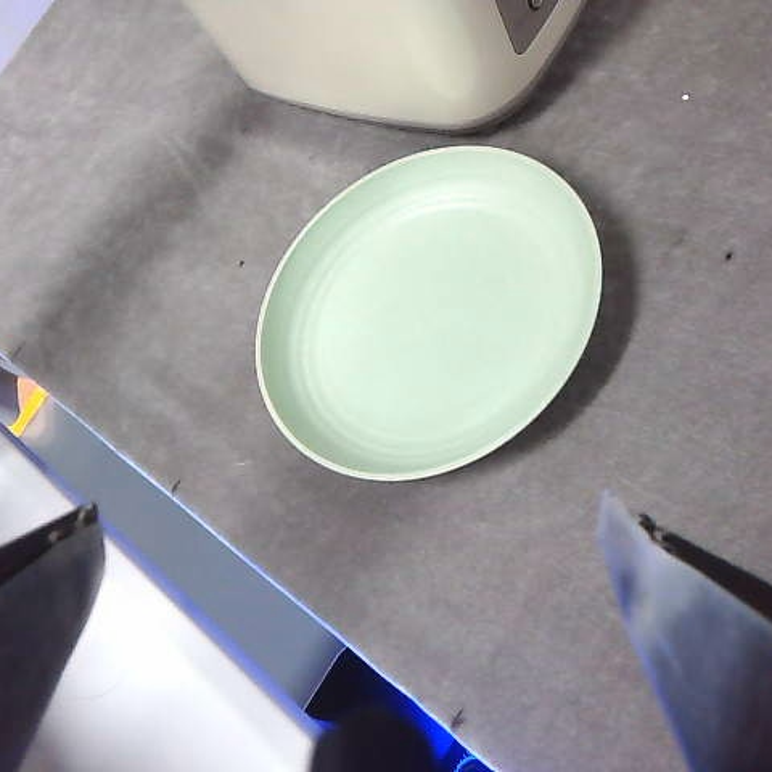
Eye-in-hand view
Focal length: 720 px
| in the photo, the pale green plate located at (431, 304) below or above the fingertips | above |
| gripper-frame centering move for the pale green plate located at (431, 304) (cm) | 4 to the right / 3 down |
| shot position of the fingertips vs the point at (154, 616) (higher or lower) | higher |
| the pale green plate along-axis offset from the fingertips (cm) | 27 |
